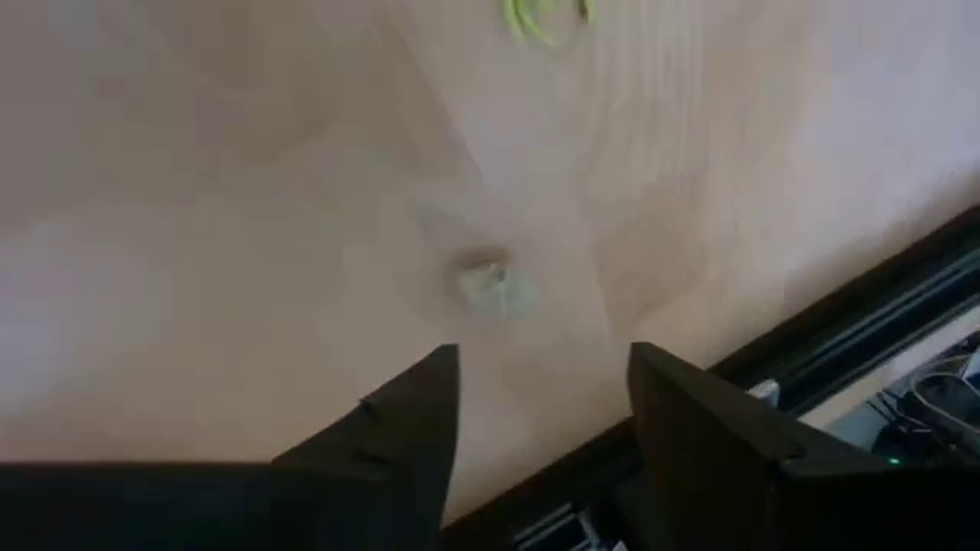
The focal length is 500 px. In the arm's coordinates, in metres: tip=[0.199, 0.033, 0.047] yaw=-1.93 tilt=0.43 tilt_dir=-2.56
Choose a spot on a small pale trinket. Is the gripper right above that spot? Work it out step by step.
Small pale trinket: pixel (489, 286)
Where the gripper would land: (470, 243)
Offset right in the image ≈ 0.006 m
Offset up in the image ≈ -0.019 m
Image right, in the arm's axes = (cos(yaw), sin(yaw)) = (cos(-1.93), sin(-1.93)) = (-0.352, -0.936)
Image up, in the arm's axes = (-sin(yaw), cos(yaw)) = (0.936, -0.352)
Move = offset right × image right + offset up × image up = 0.006 × (-0.352, -0.936) + (-0.019) × (0.936, -0.352) = (-0.020, 0.001) m
Goal = tip + move = (0.199, 0.033) + (-0.020, 0.001) = (0.179, 0.034) m
Distance to move = √((-0.020)² + 0.001²) = 0.02002 m
Lined up (within 0.02 m)? 0.02002 ≥ 0.02, so no
